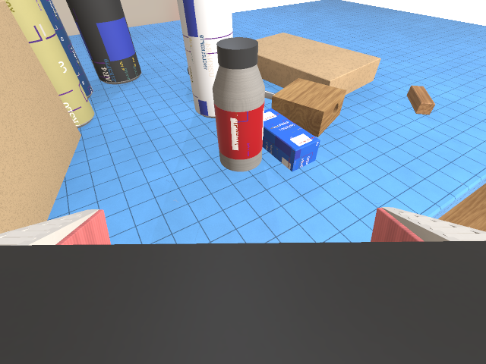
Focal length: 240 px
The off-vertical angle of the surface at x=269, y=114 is 90 degrees.
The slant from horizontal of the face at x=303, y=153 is 90 degrees.
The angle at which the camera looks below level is 45 degrees.
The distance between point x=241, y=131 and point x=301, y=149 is 5.7 cm.
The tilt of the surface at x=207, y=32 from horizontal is 90 degrees.
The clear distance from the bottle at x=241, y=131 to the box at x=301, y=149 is 0.7 cm.
